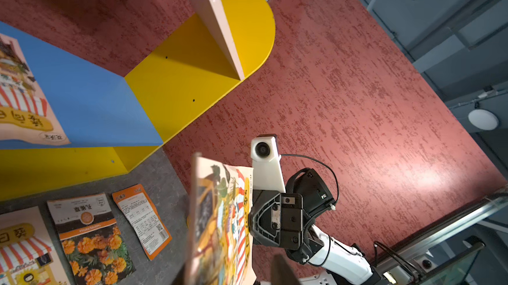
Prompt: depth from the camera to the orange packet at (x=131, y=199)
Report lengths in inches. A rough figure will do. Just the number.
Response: 20

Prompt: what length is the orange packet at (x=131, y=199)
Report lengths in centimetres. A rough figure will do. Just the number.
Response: 18

